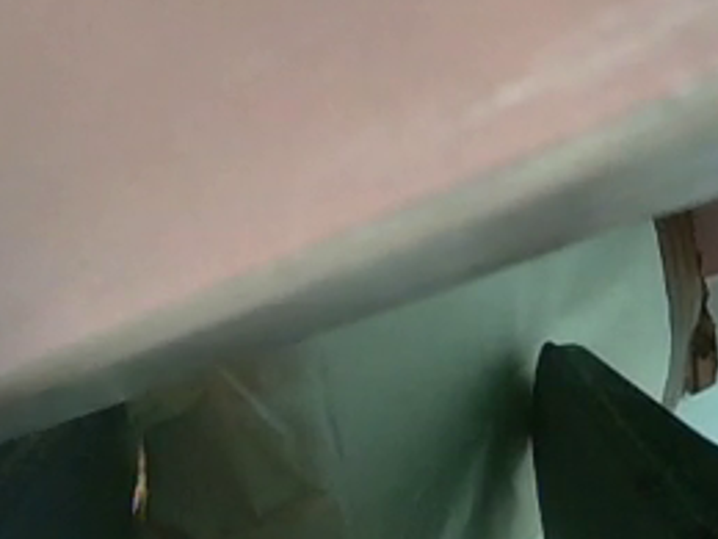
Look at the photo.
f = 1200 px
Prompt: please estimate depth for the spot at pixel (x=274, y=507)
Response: 5.1 in.

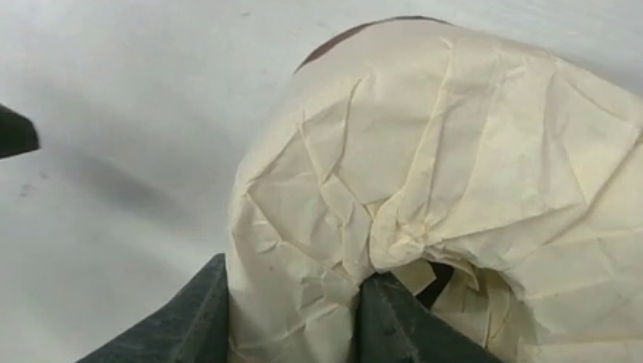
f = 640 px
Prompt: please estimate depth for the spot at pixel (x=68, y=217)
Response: 15.1 in.

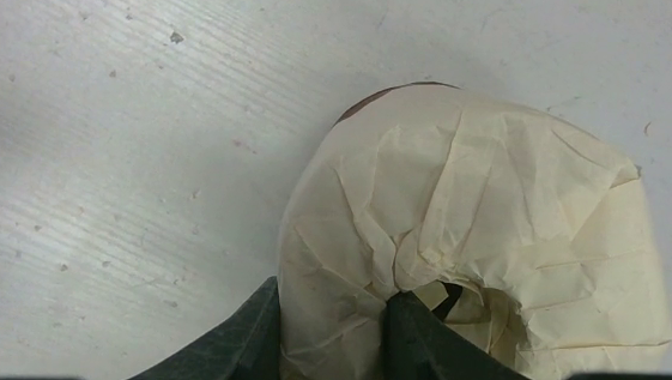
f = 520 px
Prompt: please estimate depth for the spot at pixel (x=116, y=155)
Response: 9.2 in.

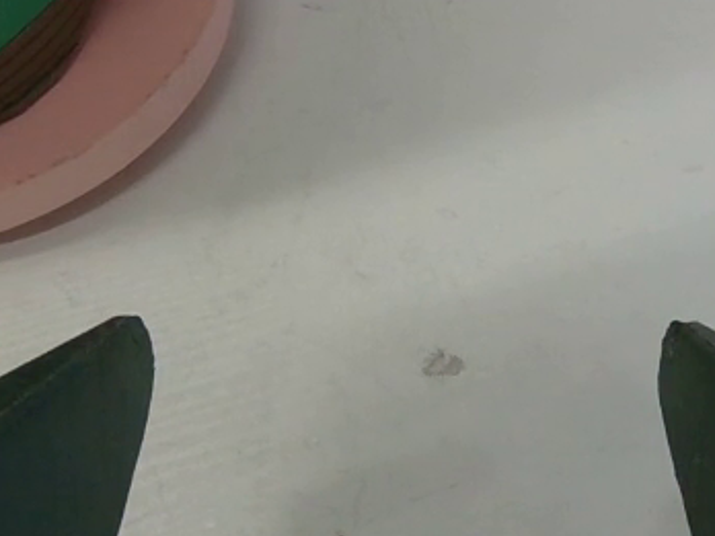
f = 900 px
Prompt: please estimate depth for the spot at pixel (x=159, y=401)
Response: 9.5 in.

